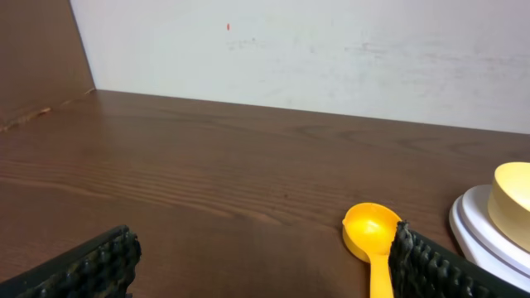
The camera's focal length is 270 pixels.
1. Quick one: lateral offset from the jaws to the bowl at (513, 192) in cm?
23.5cm right.
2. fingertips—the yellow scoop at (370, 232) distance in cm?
25.6cm.
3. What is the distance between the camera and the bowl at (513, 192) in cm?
25.3cm.
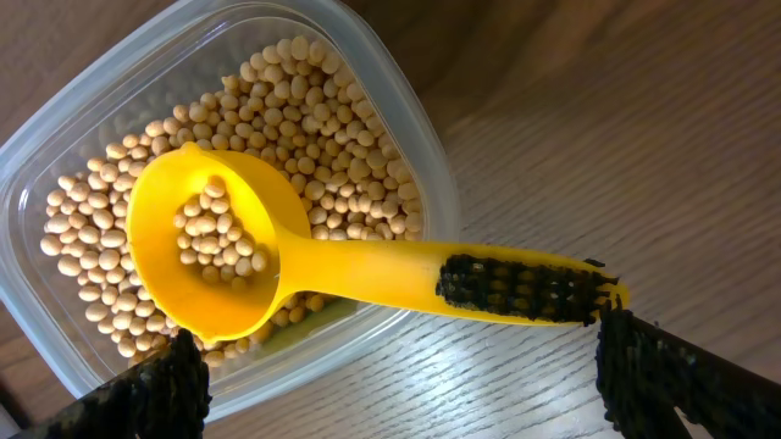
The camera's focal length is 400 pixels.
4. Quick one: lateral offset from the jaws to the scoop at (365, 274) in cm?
0.6cm left.
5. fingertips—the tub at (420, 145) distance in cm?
5.9cm.
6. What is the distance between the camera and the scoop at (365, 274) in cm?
11.9cm.
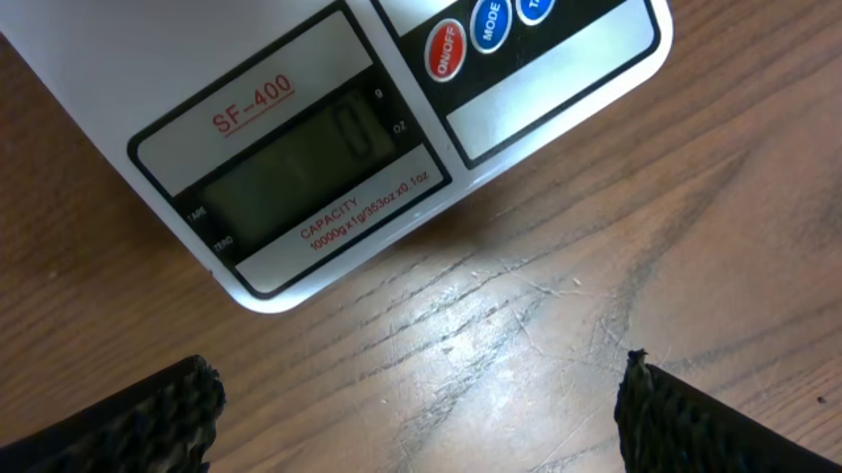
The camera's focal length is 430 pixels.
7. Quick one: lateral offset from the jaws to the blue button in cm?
1.9cm right.
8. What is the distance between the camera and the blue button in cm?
11.4cm.
